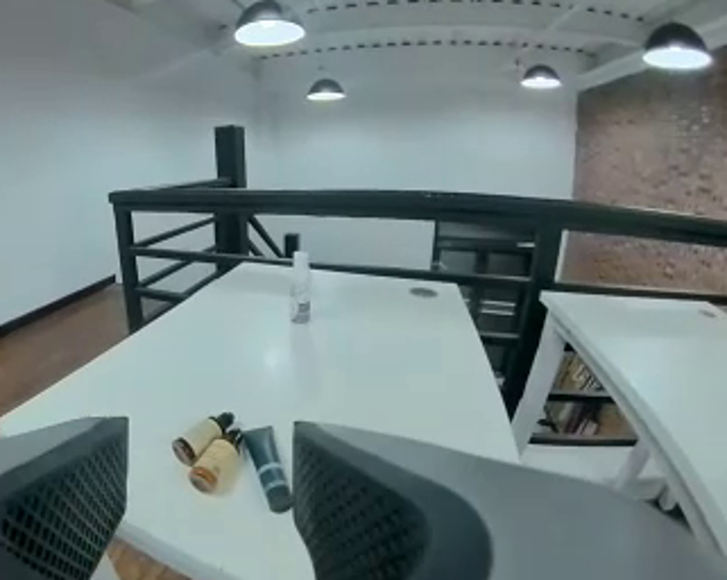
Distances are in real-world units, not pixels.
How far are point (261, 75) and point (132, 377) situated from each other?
6460 mm

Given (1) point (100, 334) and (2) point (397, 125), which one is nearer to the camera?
(1) point (100, 334)

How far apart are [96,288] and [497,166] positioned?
19.557 ft

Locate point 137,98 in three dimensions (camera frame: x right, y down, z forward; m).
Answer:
(-1.990, -1.837, 2.406)

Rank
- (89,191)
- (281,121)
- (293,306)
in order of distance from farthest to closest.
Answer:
(281,121), (89,191), (293,306)

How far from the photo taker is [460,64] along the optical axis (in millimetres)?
5226

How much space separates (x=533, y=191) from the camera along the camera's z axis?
5.800 meters

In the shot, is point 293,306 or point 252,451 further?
point 293,306

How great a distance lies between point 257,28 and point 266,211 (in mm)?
1831

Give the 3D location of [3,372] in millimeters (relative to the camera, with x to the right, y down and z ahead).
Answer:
(-1902, 556, 1175)

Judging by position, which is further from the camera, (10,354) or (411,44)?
(411,44)

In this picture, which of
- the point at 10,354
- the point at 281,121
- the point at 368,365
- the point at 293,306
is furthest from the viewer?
the point at 281,121

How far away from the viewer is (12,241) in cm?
142.2

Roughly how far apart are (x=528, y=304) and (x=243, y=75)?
541.7 cm

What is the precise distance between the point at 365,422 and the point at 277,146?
6123 millimetres

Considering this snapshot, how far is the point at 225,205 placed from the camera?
0.997 m

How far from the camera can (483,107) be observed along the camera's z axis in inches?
213.55

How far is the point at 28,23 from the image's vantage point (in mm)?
1123

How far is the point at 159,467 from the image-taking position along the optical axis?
0.982 ft

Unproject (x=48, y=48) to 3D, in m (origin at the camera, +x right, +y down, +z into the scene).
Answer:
(-2.073, -1.773, 1.355)

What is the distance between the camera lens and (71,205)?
6.217 feet

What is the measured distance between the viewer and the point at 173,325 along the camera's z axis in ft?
1.916

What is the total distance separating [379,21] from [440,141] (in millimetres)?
2324
